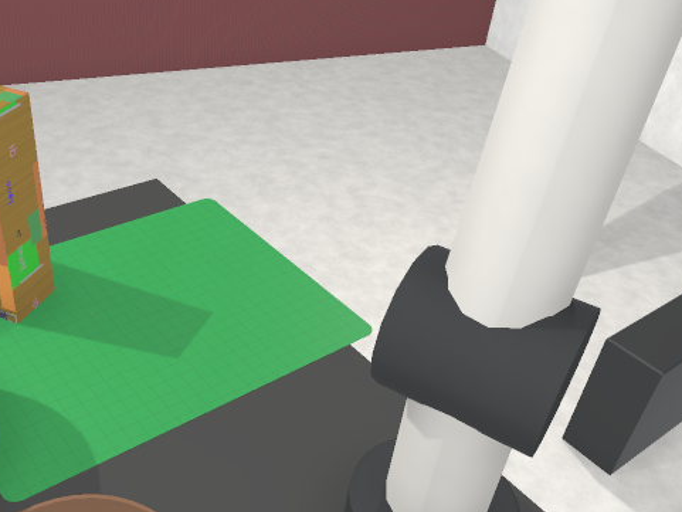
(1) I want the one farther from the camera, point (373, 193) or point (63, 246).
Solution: point (373, 193)
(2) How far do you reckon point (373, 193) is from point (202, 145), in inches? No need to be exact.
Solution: ~27 in
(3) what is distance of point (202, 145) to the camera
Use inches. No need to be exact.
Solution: ~115 in
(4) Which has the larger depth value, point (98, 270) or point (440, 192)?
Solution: point (440, 192)
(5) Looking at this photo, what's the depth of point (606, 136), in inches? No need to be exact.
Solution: ~14 in
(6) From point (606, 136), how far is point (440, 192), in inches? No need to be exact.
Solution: ~98 in
